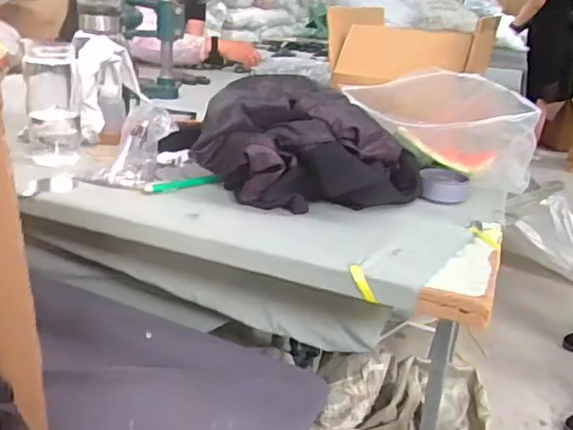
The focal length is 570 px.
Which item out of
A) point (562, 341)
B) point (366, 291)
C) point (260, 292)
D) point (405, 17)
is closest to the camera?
point (366, 291)

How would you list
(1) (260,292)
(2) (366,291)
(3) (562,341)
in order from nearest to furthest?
(2) (366,291)
(1) (260,292)
(3) (562,341)

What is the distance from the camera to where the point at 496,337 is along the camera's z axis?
154.3cm

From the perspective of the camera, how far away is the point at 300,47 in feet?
7.266

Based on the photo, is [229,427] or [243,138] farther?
[243,138]

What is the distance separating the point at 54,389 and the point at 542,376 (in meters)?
1.184

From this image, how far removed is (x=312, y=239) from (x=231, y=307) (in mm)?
217

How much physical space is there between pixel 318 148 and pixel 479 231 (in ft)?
0.681

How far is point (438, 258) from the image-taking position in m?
0.591

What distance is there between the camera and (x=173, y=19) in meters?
1.219

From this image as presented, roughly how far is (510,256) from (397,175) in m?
1.529

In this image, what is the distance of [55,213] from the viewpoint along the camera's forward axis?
64.9 cm

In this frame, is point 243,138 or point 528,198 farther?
point 528,198

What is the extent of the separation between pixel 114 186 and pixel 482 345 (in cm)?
119.5

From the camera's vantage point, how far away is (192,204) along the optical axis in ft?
2.241

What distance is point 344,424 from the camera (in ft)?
2.335

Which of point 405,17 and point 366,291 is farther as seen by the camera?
point 405,17

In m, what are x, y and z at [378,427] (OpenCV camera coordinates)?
(0.134, 0.306, 0.822)

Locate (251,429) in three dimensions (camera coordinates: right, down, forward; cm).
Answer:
(-3.6, 22.3, 59.2)

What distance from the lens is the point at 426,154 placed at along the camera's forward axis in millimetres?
760

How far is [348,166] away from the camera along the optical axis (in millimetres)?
648

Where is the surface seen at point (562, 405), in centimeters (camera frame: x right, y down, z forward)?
(63.9, 44.0, 131.8)

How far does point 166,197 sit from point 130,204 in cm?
4.5
